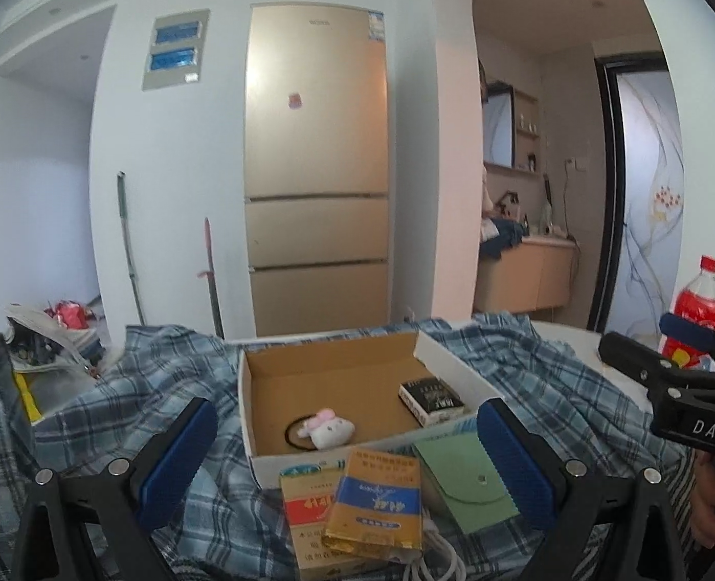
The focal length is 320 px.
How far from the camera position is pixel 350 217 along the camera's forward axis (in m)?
1.114

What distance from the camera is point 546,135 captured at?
180.3cm

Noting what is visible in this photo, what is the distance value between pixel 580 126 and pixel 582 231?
2.451 ft

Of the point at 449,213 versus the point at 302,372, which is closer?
the point at 302,372

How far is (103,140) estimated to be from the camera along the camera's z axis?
111.3 centimetres

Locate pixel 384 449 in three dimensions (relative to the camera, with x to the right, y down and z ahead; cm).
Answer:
(2.2, 12.4, 22.4)

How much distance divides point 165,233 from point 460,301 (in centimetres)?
151.1

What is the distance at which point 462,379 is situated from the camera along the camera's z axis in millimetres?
336

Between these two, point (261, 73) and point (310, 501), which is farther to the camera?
point (261, 73)

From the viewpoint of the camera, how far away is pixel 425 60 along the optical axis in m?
1.178

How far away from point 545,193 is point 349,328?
1.790 metres

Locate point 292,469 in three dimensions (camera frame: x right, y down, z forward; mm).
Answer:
(-48, 133, 203)

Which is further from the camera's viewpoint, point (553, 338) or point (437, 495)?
point (553, 338)

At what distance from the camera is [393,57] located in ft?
4.758

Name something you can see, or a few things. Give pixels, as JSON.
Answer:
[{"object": "plush hair tie", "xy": [328, 427]}]

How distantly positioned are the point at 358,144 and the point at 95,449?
1120mm

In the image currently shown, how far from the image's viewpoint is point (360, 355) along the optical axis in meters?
0.406

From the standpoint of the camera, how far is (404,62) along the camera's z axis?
1351mm
